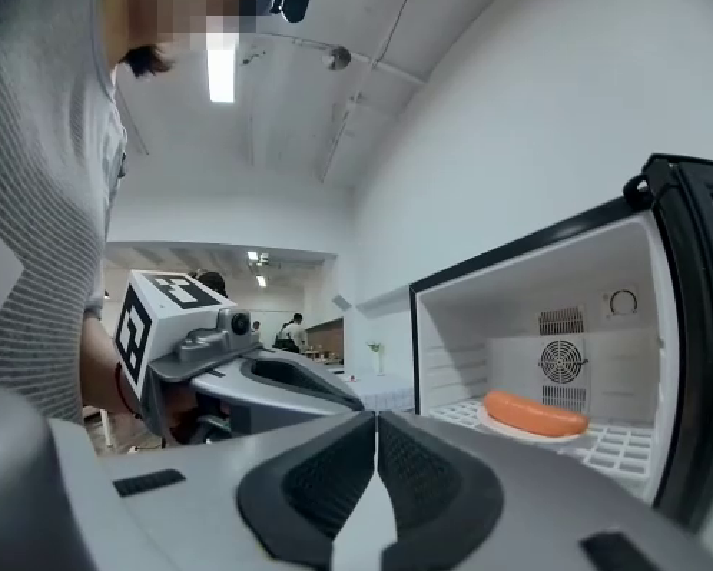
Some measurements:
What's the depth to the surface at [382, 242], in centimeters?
about 182.7 cm
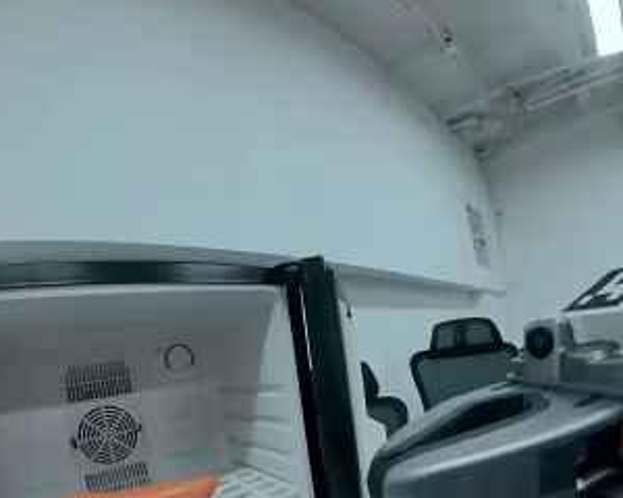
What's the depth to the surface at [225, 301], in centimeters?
about 33.2 cm
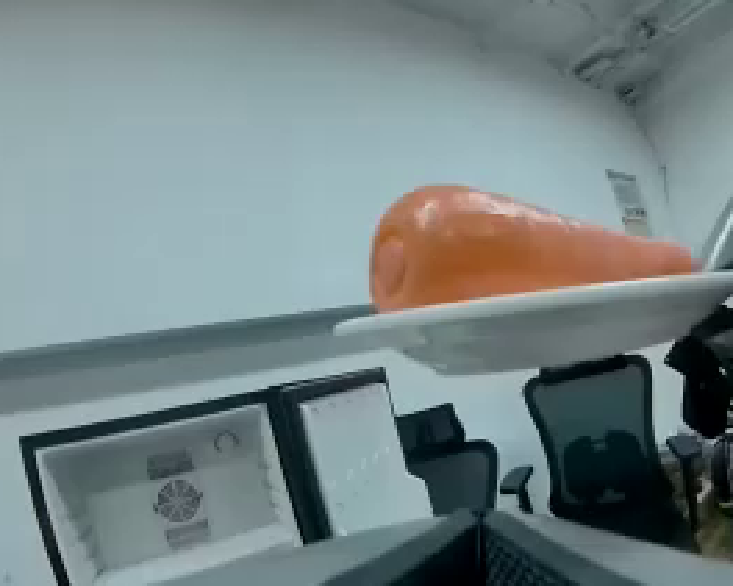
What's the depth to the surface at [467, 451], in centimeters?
about 121.8 cm
